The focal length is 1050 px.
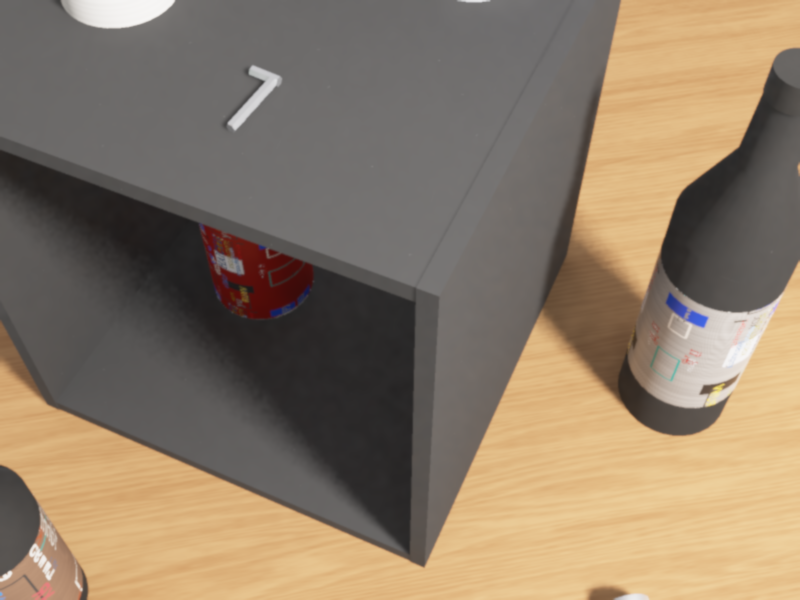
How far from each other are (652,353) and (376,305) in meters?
0.210

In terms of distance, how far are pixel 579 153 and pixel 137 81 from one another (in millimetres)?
301

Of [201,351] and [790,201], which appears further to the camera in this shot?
[201,351]

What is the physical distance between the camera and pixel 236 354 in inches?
29.55

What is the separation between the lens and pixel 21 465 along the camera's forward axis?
0.711 m

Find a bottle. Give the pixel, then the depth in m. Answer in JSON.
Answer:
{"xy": [720, 270], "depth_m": 0.576}

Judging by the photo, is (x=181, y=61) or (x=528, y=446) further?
(x=528, y=446)

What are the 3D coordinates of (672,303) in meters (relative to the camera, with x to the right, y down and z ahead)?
(0.162, 0.002, 0.623)

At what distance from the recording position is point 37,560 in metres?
0.573

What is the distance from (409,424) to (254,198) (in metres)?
0.300

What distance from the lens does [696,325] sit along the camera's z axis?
24.43 inches

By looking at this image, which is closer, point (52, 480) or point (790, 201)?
point (790, 201)

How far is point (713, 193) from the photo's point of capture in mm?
567

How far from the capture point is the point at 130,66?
0.505 m

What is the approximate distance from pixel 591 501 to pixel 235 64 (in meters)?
0.375

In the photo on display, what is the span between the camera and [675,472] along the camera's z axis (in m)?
0.709

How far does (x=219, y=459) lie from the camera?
2.304ft

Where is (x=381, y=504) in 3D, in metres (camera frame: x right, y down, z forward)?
(-0.012, 0.134, 0.684)
